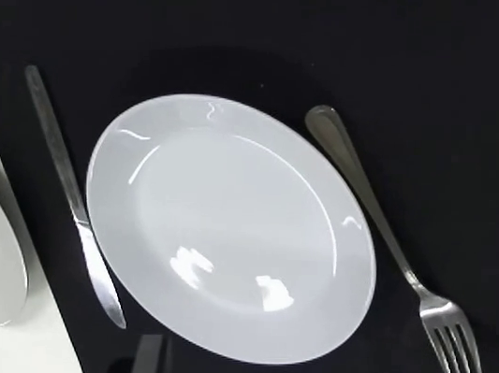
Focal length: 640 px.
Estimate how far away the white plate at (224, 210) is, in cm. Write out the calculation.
Real size ≈ 19.0 cm
Edge pixels: (106, 129), (355, 328)
Size in pixels = √((355 − 106)² + (328 − 129)²) = 319 px
Distance = focal length × real size ÷ size in pixels = 640 × 19.0 ÷ 319 = 38.1 cm
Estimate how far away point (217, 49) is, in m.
0.330
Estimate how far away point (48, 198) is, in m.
0.464
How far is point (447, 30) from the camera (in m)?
0.276
